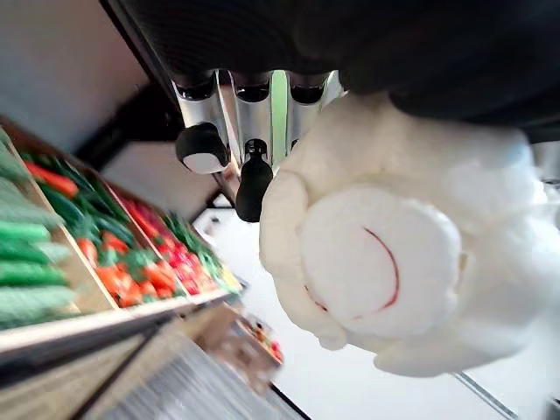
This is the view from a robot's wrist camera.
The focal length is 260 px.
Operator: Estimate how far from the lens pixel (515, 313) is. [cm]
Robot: 6.2 centimetres
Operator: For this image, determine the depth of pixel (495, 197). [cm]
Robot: 6.2 centimetres
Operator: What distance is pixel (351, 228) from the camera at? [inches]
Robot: 2.7 inches
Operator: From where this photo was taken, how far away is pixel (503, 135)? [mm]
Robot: 61 millimetres
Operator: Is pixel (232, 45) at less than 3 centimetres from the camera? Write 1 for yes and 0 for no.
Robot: 0
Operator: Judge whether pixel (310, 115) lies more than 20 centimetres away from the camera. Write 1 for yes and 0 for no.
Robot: 0
